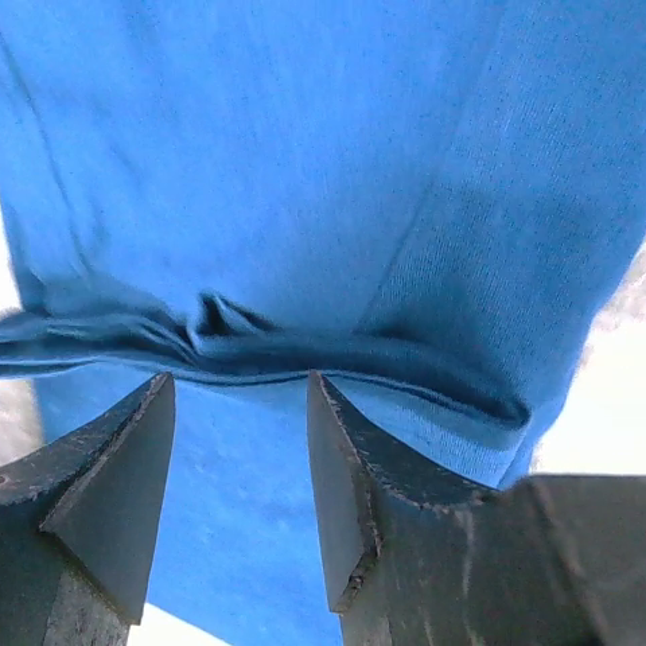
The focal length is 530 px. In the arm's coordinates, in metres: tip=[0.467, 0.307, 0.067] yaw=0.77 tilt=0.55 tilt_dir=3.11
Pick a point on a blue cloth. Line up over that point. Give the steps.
Blue cloth: at (390, 195)
Spot straight below the gripper: (277, 337)
Offset right in the image ≈ 0.030 m
Offset up in the image ≈ 0.049 m
Image right, in the arm's axes = (cos(yaw), sin(yaw)) = (cos(0.77), sin(0.77)) = (0.718, 0.696)
Image up, in the arm's axes = (-sin(yaw), cos(yaw)) = (-0.696, 0.718)
Move = offset right × image right + offset up × image up = 0.030 × (0.718, 0.696) + 0.049 × (-0.696, 0.718) = (-0.013, 0.056) m
Target = tip + move = (0.467, 0.307) + (-0.013, 0.056) = (0.454, 0.363) m
Distance to move = √((-0.013)² + 0.056²) = 0.057 m
Lined up already (within 0.02 m)? 0.057 ≥ 0.02, so no
